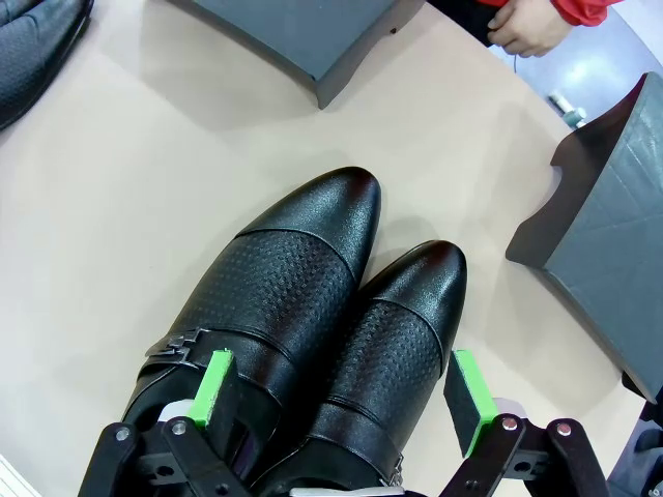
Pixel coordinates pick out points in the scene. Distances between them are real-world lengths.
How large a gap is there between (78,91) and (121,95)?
0.151ft

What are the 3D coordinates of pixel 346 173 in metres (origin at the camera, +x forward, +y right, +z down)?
(0.234, 0.006, -0.052)

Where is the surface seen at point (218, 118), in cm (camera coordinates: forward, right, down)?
(26.1, -8.9, -10.3)

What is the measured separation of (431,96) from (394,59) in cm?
4.7

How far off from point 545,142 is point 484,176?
91 millimetres

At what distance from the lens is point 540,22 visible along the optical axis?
324 millimetres

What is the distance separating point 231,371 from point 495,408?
9.4 centimetres

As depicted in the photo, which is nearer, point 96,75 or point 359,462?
point 359,462

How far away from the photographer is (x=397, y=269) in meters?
0.235

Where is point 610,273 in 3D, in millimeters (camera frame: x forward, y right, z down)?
(230, 206, 13)

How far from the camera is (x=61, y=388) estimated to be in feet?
0.697

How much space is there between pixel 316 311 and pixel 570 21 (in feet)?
1.383

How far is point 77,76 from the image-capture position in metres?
0.243

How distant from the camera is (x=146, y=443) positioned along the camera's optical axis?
94 millimetres

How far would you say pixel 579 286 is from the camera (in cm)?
23.0

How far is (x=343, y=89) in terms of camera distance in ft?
0.923

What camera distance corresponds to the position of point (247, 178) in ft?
0.849

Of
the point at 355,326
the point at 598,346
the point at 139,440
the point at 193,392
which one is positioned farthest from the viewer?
the point at 598,346

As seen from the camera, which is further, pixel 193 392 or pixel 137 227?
pixel 137 227

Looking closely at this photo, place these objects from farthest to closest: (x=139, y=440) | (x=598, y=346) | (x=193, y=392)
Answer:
(x=598, y=346)
(x=193, y=392)
(x=139, y=440)

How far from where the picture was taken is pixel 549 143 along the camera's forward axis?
1.027ft

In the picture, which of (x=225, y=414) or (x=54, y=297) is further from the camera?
(x=54, y=297)

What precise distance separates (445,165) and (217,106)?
0.186 m
